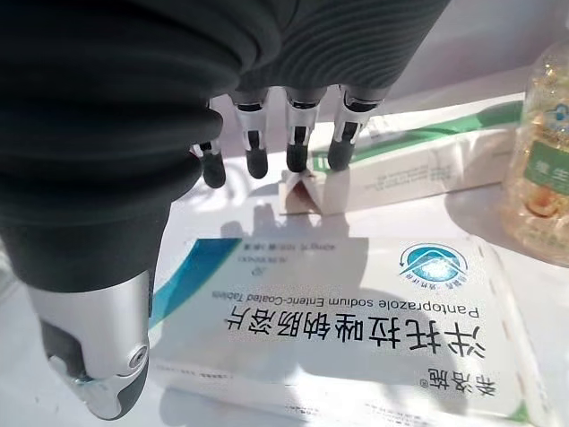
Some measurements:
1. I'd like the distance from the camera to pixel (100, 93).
1.7 inches
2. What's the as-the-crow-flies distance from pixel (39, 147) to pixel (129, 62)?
0.7 inches
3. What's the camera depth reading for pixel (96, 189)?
1.9 inches
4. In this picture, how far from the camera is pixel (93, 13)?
1.5 inches
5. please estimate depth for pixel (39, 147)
1.7 inches
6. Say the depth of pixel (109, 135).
1.8 inches
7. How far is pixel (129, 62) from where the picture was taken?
1.7 inches
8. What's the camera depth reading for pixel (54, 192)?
1.8 inches
